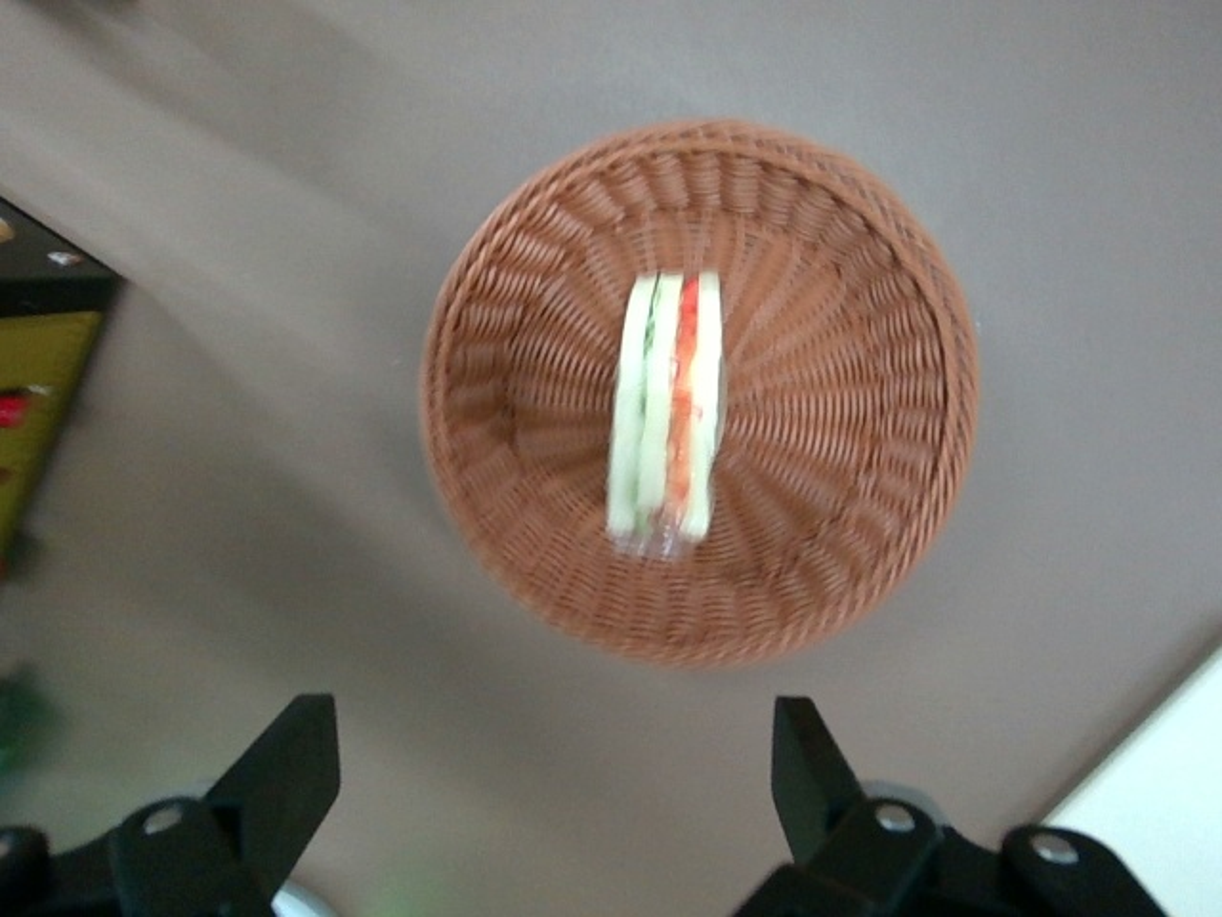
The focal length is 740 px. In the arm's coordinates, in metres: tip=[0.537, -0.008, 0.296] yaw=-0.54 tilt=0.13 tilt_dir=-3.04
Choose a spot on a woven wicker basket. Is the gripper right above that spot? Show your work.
Woven wicker basket: pixel (850, 344)
Spot straight below the gripper: (628, 484)
Offset right in the image ≈ 0.118 m
Offset up in the image ≈ 0.057 m
Image right, in the arm's axes = (cos(yaw), sin(yaw)) = (cos(-0.54), sin(-0.54)) = (0.858, -0.514)
Image up, in the arm's axes = (-sin(yaw), cos(yaw)) = (0.514, 0.858)
Move = offset right × image right + offset up × image up = 0.118 × (0.858, -0.514) + 0.057 × (0.514, 0.858) = (0.131, -0.012) m
New position = tip + move = (0.537, -0.008) + (0.131, -0.012) = (0.668, -0.020) m
Length of the move = √(0.131² + (-0.012)²) = 0.132 m
Lined up (within 0.02 m)? 0.132 ≥ 0.02, so no
